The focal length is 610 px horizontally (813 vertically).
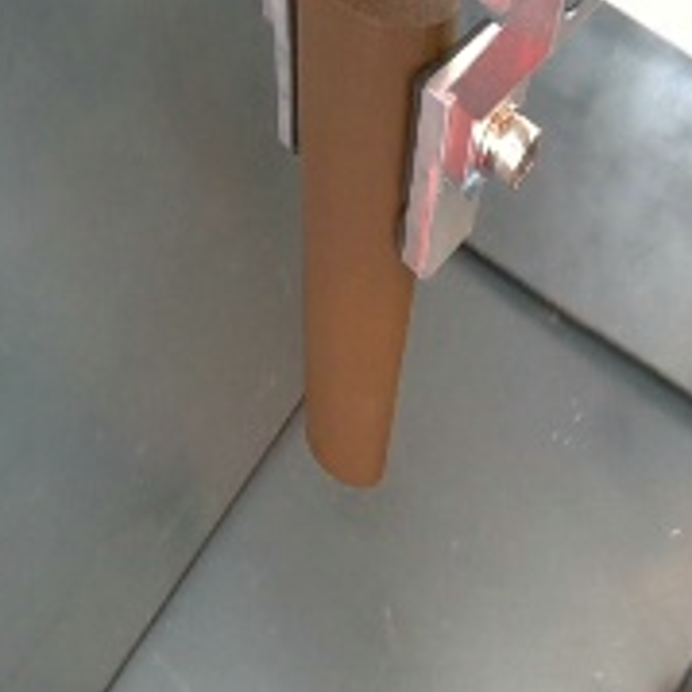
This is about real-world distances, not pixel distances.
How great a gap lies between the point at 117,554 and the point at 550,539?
0.215m

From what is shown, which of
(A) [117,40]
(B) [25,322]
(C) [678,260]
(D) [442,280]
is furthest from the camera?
(D) [442,280]

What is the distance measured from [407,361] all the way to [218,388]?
116mm

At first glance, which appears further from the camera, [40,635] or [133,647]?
[133,647]

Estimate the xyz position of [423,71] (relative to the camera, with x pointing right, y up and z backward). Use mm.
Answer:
(15, 40, -115)

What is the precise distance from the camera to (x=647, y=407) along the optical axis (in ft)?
1.158

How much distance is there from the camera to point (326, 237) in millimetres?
154

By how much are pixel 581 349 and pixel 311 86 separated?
0.282 meters

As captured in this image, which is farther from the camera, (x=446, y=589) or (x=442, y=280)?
(x=442, y=280)

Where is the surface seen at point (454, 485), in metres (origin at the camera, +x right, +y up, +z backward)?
(0.058, -0.056, -0.331)

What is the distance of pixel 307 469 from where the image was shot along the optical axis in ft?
1.093

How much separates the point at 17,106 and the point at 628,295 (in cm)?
32.5

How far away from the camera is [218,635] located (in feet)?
0.973

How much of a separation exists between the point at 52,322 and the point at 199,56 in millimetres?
122

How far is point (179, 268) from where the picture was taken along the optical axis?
29.5cm

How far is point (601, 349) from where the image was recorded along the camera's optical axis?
1.208 feet

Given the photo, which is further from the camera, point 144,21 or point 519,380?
point 519,380

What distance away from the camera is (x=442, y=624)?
301 millimetres

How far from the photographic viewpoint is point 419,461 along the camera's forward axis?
33.6cm

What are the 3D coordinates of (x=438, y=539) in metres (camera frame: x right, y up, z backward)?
(0.048, -0.075, -0.319)

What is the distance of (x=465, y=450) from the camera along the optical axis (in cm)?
34.0

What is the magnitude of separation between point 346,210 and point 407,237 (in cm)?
1.8

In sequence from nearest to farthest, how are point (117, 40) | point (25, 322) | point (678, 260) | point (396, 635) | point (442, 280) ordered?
point (25, 322) → point (117, 40) → point (396, 635) → point (678, 260) → point (442, 280)
